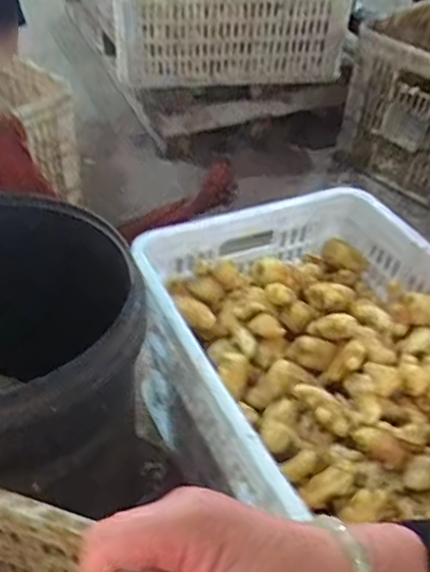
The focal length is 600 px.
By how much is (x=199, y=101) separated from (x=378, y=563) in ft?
4.166

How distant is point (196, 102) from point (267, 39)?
191mm

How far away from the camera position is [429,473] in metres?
0.637

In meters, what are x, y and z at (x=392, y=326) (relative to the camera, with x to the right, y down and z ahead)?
(0.214, 0.052, 0.747)

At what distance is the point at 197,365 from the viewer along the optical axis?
0.623 m

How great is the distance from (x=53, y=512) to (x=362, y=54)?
1134 mm

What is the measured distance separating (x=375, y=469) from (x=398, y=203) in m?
0.863

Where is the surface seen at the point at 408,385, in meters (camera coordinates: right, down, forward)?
(0.215, 0.114, 0.682)

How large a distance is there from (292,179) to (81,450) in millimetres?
1000

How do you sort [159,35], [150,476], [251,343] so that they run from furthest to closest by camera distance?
1. [159,35]
2. [150,476]
3. [251,343]

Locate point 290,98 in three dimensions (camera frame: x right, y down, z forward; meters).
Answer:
(0.165, -0.411, 1.433)

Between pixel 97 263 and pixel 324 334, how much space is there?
0.284 m

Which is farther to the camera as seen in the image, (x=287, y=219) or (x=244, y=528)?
(x=287, y=219)

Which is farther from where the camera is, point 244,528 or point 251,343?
point 251,343

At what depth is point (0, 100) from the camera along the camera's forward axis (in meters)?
1.250

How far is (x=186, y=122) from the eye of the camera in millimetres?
1412

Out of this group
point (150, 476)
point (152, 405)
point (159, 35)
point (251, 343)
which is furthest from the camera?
point (159, 35)

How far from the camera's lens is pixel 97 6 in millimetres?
1800

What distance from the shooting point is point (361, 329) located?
724mm

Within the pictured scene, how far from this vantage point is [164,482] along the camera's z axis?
0.828 m

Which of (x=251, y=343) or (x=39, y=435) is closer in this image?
(x=39, y=435)

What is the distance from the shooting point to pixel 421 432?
66.0 cm

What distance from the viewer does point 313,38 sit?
1.337 meters
